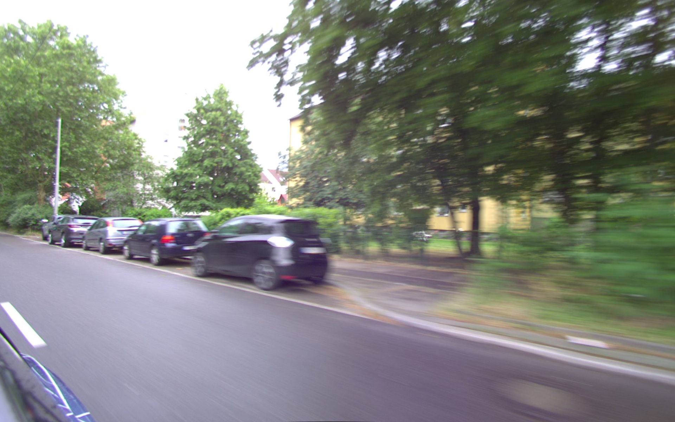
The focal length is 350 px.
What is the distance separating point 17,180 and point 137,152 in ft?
44.9

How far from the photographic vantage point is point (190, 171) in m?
29.9

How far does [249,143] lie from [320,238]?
86.9ft

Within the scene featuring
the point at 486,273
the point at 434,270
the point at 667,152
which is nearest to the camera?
the point at 667,152

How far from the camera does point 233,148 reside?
32.5 m

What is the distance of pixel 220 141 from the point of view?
32.6m

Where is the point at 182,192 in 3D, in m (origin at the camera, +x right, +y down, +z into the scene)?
(-13.20, -1.45, 31.02)

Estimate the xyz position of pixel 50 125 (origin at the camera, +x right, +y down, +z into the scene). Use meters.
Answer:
(-22.97, -6.71, 28.58)

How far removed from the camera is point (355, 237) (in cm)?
1492

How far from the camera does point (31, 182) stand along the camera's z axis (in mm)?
37638

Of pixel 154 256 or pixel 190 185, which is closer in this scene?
pixel 154 256

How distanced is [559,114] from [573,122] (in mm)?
964

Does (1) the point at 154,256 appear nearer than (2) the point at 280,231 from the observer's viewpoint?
No

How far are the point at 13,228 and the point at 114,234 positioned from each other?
2254 centimetres

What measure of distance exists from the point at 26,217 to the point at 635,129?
1407 inches

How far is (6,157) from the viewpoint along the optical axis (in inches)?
1342

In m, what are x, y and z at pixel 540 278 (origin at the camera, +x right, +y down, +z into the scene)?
(5.68, 1.82, 9.59)

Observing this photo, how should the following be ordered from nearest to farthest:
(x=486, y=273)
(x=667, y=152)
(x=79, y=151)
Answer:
(x=667, y=152)
(x=486, y=273)
(x=79, y=151)

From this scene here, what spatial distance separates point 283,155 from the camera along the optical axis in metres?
25.1

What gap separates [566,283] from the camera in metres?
8.98

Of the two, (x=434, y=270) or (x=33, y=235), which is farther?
(x=33, y=235)

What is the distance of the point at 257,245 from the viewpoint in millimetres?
7110

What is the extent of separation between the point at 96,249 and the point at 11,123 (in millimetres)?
20204
